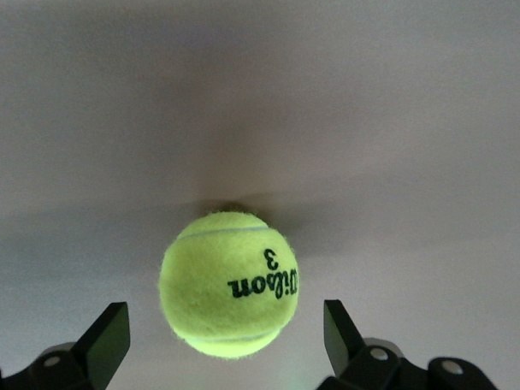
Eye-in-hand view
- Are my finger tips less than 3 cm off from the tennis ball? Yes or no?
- no
